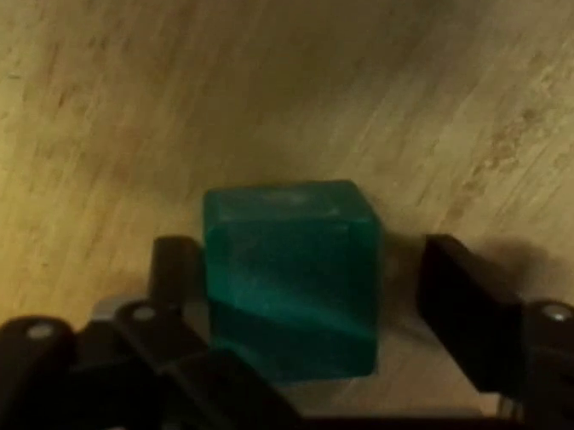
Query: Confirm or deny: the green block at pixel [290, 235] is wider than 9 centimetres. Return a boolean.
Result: False
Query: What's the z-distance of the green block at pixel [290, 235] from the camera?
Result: Approximately 142 millimetres
